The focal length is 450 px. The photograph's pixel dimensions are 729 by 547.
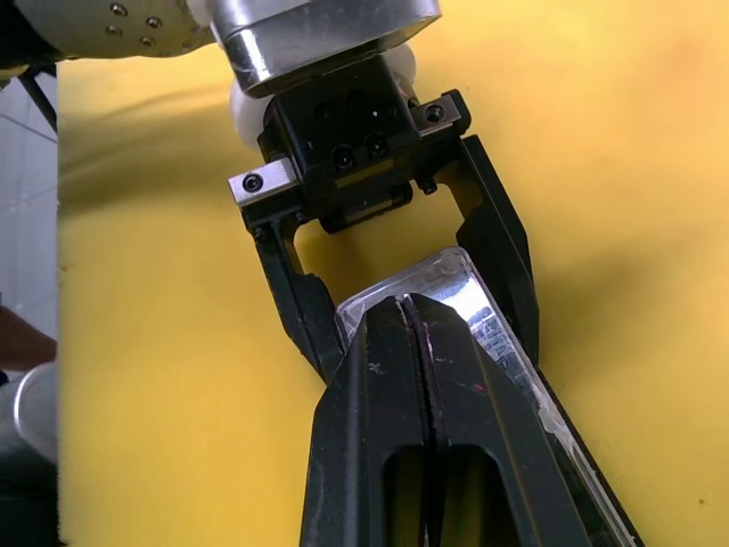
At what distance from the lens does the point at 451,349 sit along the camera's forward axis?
0.072 m

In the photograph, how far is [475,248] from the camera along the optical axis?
0.144m

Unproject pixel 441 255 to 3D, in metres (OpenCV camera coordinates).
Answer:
(0.020, -0.004, 0.118)

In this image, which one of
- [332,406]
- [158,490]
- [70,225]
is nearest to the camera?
[332,406]

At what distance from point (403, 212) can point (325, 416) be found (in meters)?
0.123

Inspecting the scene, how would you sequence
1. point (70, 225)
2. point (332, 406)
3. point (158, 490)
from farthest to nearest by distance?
point (70, 225), point (158, 490), point (332, 406)

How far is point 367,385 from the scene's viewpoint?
6.5cm

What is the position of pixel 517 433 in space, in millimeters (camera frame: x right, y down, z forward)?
(21, 22, 60)

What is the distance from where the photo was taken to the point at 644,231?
155mm

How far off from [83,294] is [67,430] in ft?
0.188

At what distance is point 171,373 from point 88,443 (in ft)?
0.114

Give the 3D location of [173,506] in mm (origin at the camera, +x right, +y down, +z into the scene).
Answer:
(-57, 71, 134)

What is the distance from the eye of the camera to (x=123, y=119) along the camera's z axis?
0.818 ft

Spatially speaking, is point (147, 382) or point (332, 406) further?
point (147, 382)

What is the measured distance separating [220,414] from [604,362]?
122 millimetres

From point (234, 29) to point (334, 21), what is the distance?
0.061 feet

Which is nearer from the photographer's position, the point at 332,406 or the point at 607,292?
the point at 332,406

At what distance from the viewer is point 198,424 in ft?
0.479

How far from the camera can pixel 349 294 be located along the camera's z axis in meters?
0.162

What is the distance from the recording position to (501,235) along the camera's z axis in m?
0.135

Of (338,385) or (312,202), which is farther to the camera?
(312,202)

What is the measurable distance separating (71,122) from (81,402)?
0.180m

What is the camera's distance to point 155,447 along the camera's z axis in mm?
145
